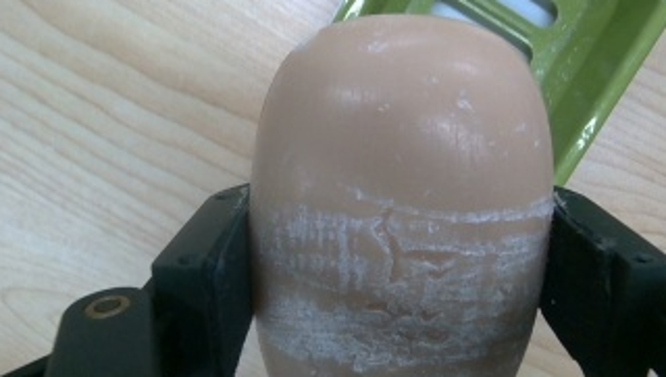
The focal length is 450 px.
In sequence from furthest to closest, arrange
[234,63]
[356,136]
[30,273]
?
[30,273]
[234,63]
[356,136]

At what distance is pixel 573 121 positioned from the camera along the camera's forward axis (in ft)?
0.467

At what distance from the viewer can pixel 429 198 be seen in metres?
0.061

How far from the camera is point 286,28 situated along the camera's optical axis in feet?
0.559

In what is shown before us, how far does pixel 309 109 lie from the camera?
6.5cm

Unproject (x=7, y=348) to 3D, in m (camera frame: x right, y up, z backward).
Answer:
(-0.142, -0.070, -0.206)

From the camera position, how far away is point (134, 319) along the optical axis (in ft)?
0.208

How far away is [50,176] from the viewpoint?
0.616ft

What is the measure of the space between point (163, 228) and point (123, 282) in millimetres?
30

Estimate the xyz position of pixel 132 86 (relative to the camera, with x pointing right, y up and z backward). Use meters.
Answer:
(-0.075, 0.038, -0.178)

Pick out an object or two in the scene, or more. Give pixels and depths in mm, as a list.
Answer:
- green soap dish (562, 46): 156 mm

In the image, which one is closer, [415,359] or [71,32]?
[415,359]

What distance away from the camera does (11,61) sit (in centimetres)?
18.1

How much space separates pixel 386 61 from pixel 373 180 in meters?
0.017

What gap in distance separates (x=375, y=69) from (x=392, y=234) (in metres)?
0.023

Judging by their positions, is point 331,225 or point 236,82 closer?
point 331,225

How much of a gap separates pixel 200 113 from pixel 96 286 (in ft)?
0.280

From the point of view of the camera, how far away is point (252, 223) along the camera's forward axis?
7.7cm
